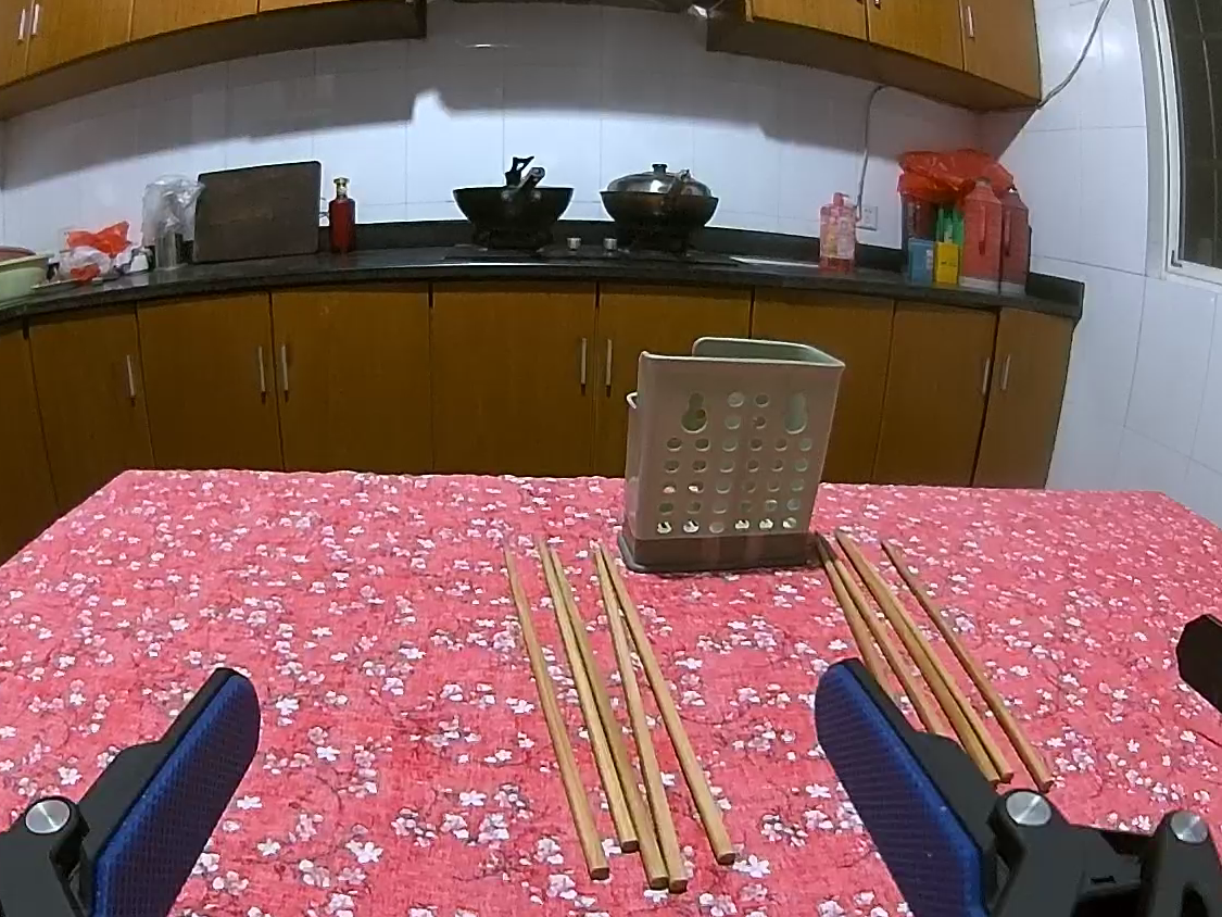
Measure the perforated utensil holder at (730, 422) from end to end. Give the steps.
Real size ≈ 15.8 cm
Edges: (725, 569), (738, 339)
Apparent size = √((738 - 725)² + (569 - 339)²) = 230 px
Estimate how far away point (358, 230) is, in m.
1.931
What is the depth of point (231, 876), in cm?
19.8
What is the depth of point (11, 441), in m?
1.362
